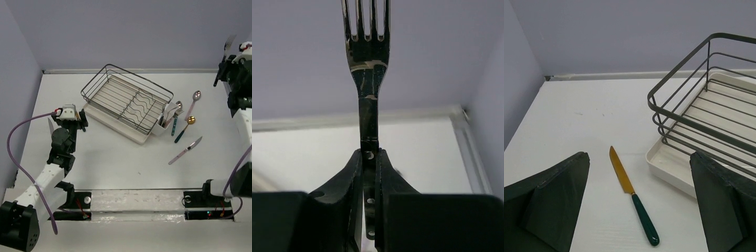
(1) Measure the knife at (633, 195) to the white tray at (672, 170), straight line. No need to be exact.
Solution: approx. 0.07 meters
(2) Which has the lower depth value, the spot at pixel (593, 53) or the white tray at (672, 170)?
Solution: the white tray at (672, 170)
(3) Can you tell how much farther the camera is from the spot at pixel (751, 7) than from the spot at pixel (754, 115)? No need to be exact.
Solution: approx. 0.07 meters
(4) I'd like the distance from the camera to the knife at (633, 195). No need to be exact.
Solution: approx. 0.34 meters
